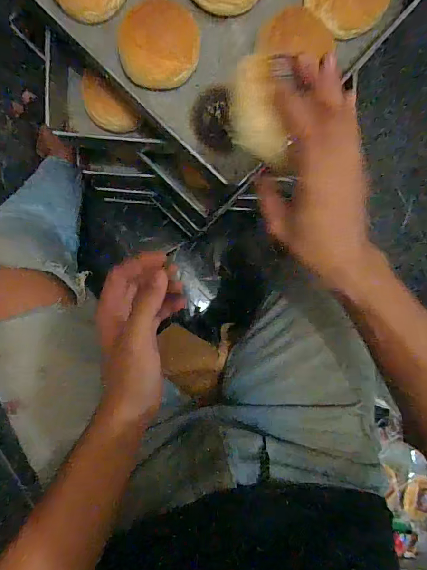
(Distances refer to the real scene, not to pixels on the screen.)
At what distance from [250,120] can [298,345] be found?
0.287 meters

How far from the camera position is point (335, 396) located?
432 mm

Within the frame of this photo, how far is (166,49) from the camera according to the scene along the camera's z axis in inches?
17.32

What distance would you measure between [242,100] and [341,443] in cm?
38.0

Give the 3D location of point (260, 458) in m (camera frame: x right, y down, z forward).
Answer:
(0.052, 0.195, 0.404)

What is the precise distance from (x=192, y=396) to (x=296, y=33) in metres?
0.493

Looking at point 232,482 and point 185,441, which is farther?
point 185,441

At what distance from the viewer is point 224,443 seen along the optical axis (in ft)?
1.342

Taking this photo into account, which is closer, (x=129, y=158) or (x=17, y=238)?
(x=17, y=238)

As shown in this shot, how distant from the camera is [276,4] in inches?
19.82

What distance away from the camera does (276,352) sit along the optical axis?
0.481m

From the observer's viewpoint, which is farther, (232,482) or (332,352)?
(332,352)

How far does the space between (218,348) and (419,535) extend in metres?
0.316

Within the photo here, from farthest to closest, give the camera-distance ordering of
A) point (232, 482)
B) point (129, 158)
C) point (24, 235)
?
point (129, 158) > point (24, 235) > point (232, 482)

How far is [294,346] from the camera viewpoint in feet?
1.545

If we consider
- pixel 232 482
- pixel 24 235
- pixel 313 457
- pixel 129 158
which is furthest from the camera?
pixel 129 158

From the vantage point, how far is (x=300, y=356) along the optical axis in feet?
1.524

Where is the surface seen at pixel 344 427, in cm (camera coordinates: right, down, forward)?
(15.5, 16.9, 42.9)

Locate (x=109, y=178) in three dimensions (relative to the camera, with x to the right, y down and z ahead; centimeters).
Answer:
(-19.0, -19.4, 65.1)

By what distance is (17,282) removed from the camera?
0.422 m

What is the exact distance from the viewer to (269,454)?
411 millimetres

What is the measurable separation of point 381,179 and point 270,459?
0.529 meters

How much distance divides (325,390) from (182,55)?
1.470 ft
